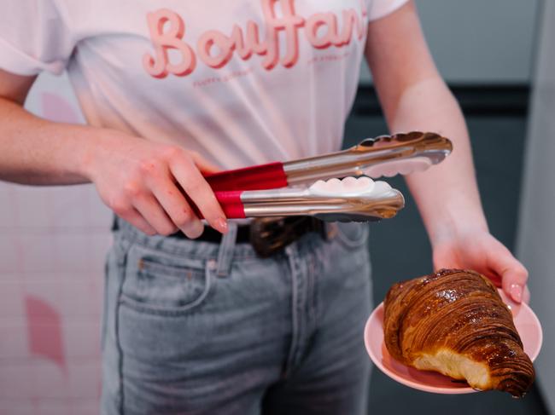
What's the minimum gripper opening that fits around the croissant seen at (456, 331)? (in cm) 9.7 cm.
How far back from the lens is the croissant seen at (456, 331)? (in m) 1.038 m.
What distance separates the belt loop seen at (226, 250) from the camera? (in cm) 121.9 cm.
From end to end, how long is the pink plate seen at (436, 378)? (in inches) 6.4 in.
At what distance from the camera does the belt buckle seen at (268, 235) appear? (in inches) 48.2 in.
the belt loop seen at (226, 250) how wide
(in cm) 1.4 cm.
